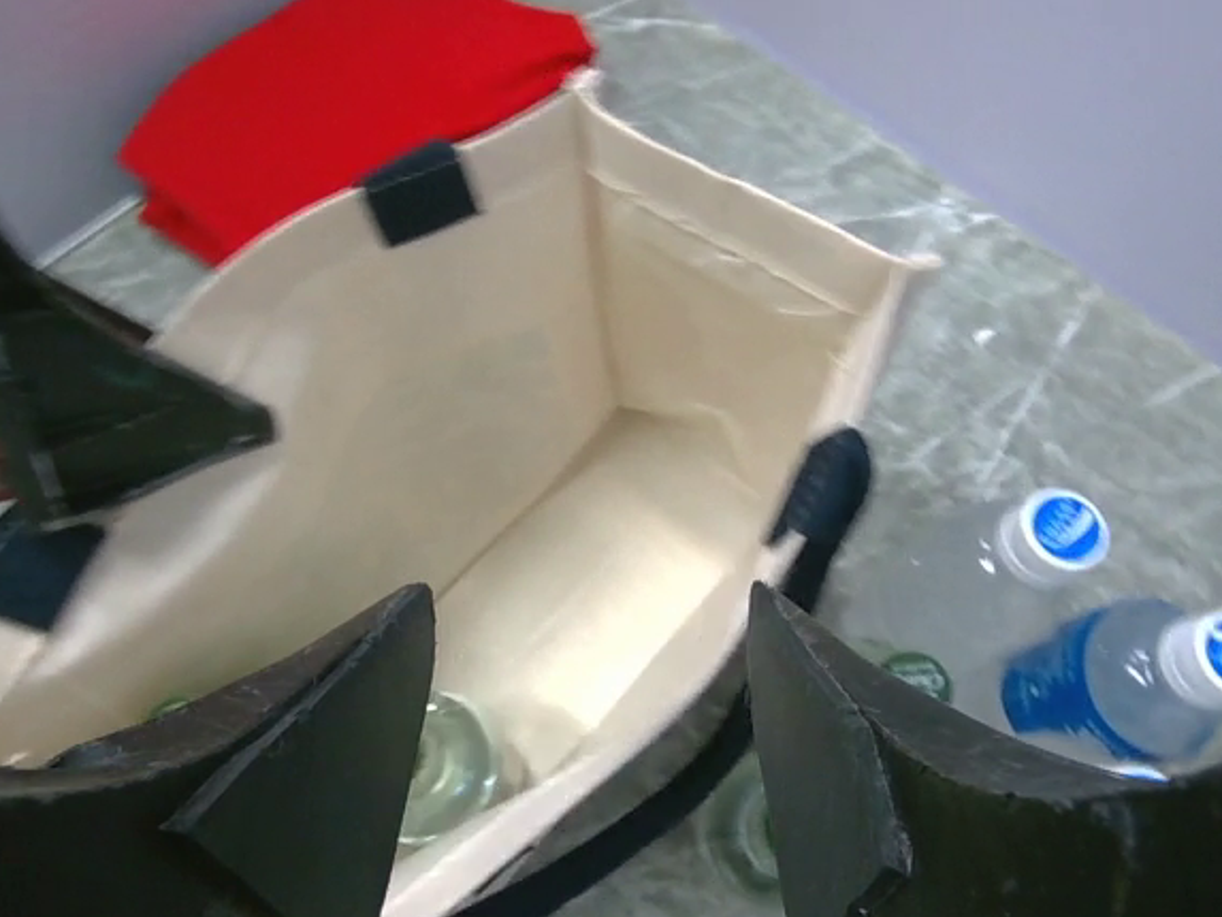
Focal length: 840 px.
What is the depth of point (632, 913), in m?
0.433
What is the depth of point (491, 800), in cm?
35.9
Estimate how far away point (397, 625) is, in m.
0.124
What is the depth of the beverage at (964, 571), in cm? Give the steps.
Actual span ≈ 6.3 cm
Edge pixels: (912, 539), (1052, 625)
Span in pixels = √((1052 − 912)² + (625 − 539)²) = 164 px
Depth = focal length × actual span ÷ span in pixels = 840 × 6.3 ÷ 164 = 32.3 cm
